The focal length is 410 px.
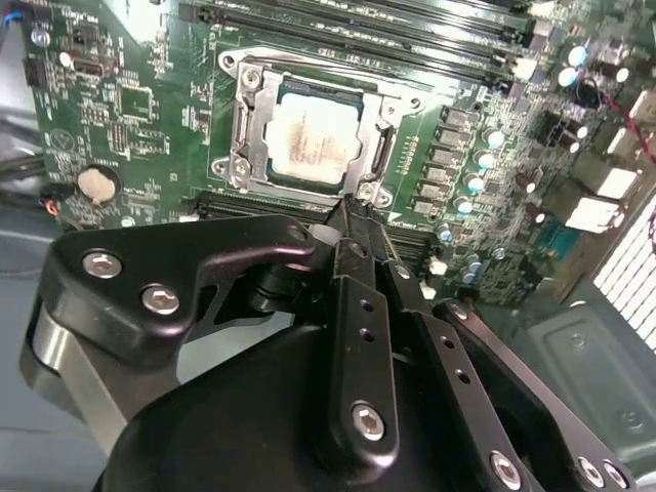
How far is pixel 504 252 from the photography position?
0.831 feet

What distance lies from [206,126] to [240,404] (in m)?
0.179

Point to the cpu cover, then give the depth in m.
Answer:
(248, 108), 0.202 m

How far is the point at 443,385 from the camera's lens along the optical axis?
0.079 meters

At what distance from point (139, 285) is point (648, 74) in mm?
237

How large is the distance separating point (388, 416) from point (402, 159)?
0.576 feet

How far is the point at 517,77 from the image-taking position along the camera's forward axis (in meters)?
0.184

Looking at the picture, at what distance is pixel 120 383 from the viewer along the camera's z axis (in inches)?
2.52

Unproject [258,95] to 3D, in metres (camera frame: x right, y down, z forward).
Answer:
(-0.033, -0.072, 0.197)

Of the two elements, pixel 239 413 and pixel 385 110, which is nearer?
pixel 239 413

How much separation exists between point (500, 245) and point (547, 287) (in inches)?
1.42

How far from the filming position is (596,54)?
7.55 inches

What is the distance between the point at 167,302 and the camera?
0.227ft

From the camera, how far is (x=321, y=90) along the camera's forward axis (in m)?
0.198

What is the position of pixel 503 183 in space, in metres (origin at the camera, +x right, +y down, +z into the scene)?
(0.101, -0.034, 0.229)

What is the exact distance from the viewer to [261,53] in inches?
7.52

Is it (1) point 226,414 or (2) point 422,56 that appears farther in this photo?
(2) point 422,56

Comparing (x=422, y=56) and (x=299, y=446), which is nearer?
(x=299, y=446)
